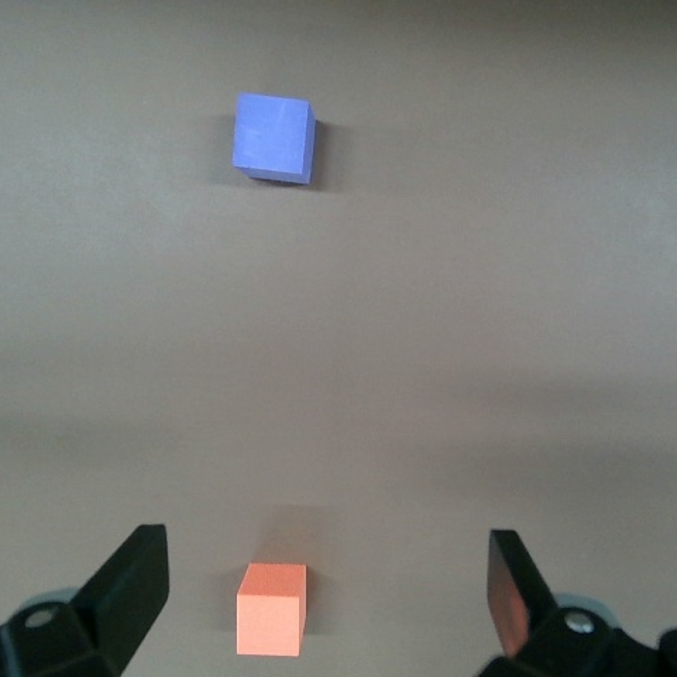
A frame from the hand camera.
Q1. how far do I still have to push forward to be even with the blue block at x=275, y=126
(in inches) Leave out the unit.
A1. 12.6

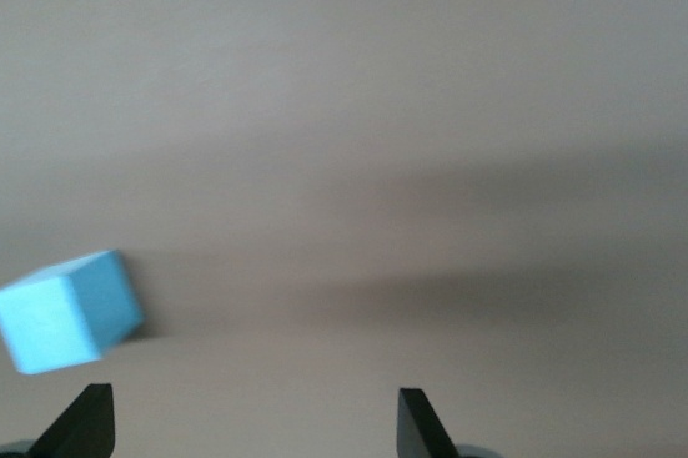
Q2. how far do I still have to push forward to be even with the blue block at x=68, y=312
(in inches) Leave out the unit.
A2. 5.8

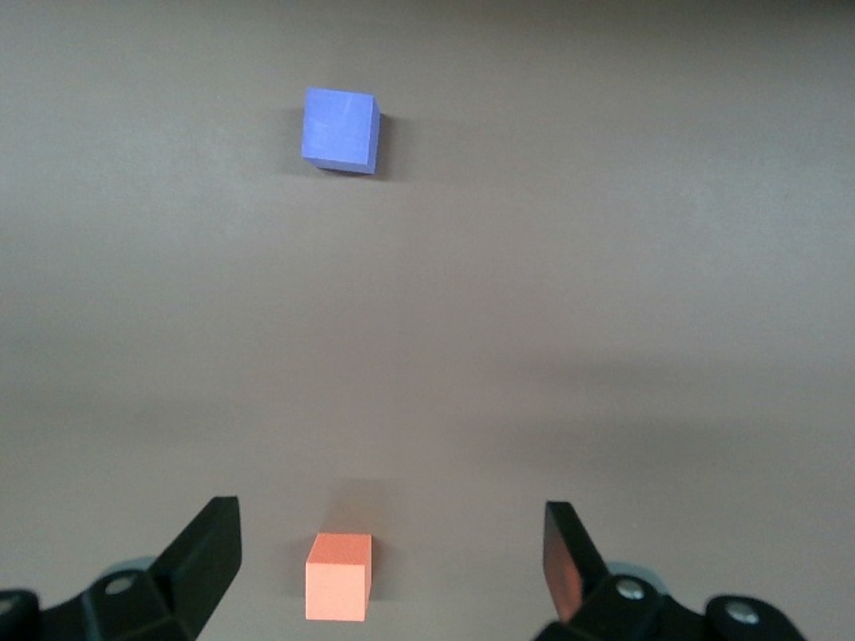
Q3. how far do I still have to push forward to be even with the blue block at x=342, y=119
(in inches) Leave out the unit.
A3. 12.6

